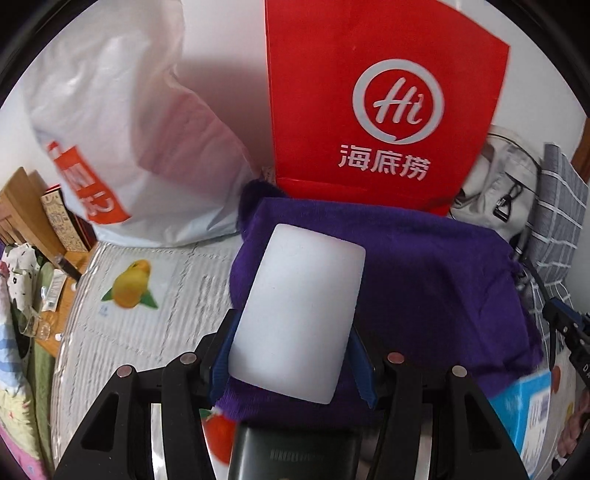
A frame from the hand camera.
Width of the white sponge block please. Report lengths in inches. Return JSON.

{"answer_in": 1.9}

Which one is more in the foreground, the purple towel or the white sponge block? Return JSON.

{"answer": "white sponge block"}

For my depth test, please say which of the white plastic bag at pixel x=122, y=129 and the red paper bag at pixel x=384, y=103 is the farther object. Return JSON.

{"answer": "red paper bag"}

